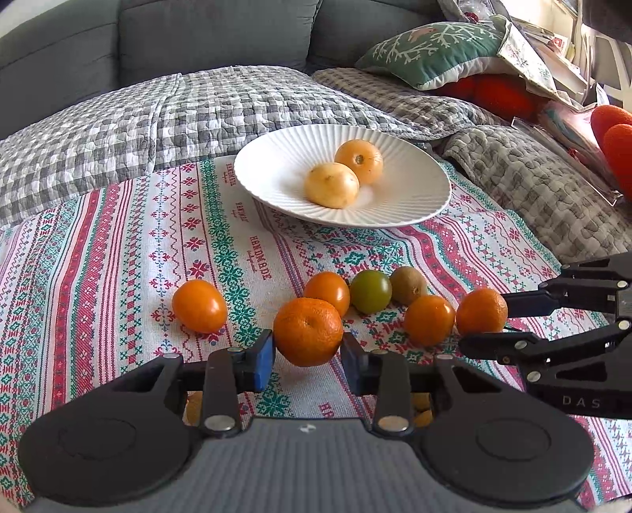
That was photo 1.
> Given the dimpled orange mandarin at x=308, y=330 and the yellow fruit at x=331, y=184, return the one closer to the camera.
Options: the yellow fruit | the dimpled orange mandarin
the dimpled orange mandarin
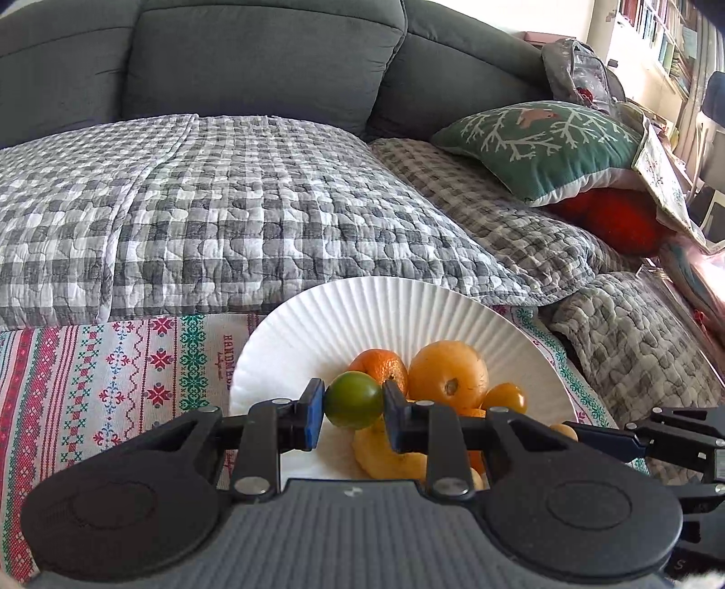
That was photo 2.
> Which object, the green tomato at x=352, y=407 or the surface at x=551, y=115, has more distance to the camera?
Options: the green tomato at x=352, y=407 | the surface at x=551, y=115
the surface at x=551, y=115
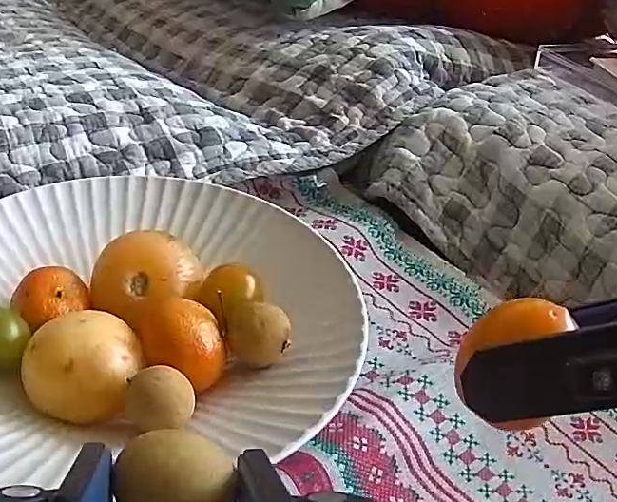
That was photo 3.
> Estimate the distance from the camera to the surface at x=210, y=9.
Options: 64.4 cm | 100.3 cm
64.4 cm
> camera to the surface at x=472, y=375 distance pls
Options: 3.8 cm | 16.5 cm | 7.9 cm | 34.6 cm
16.5 cm
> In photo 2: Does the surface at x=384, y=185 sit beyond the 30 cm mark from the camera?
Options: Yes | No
Yes
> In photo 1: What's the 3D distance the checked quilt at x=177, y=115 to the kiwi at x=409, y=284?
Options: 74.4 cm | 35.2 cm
35.2 cm
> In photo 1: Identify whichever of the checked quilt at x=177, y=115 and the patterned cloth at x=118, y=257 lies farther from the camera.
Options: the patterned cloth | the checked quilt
the checked quilt
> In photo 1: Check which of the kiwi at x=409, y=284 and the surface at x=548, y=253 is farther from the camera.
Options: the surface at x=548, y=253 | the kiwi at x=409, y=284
the surface at x=548, y=253
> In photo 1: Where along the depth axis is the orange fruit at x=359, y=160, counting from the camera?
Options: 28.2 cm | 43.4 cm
28.2 cm
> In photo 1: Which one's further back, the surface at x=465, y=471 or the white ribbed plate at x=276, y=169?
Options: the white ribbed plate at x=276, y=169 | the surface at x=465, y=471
the white ribbed plate at x=276, y=169
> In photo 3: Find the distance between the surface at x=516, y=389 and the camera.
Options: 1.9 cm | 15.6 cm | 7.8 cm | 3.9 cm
15.6 cm
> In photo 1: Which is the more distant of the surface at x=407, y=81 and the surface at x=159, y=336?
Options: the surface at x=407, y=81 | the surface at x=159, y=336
the surface at x=407, y=81
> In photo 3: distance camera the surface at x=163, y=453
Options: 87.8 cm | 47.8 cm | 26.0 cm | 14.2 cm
14.2 cm
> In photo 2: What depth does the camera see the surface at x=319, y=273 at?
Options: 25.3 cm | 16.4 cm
25.3 cm
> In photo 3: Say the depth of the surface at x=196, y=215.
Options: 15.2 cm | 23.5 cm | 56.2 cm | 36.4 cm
36.4 cm
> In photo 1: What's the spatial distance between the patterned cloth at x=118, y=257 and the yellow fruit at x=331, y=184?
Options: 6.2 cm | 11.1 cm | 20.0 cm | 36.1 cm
20.0 cm
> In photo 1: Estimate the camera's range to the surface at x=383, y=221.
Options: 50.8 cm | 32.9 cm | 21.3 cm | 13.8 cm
21.3 cm
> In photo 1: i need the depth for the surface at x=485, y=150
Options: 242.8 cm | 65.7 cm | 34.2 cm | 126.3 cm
34.2 cm
